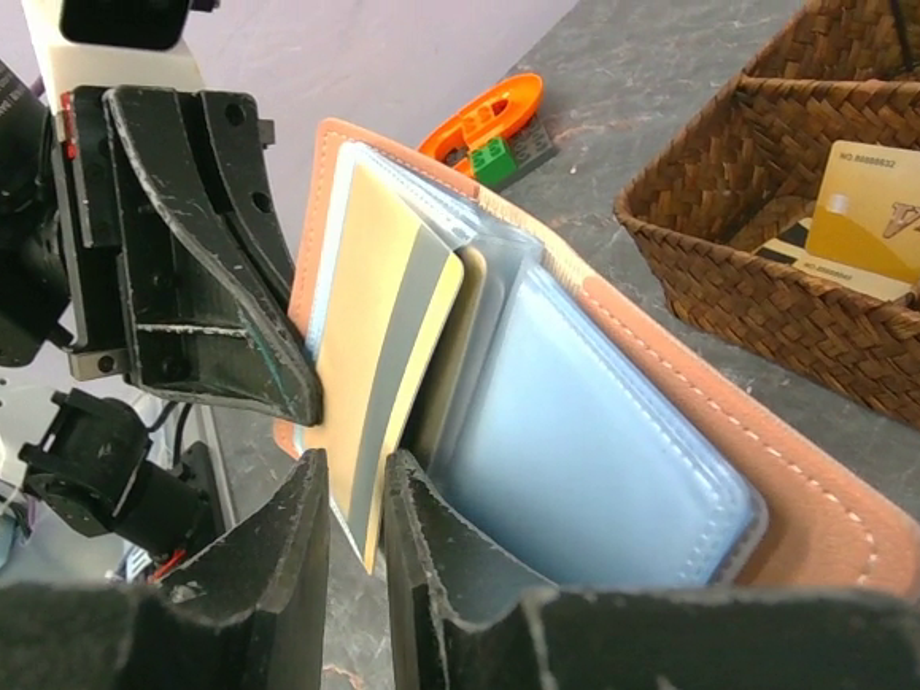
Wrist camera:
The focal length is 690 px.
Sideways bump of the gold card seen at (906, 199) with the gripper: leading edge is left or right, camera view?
right
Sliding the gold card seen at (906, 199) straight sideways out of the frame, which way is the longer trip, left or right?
left
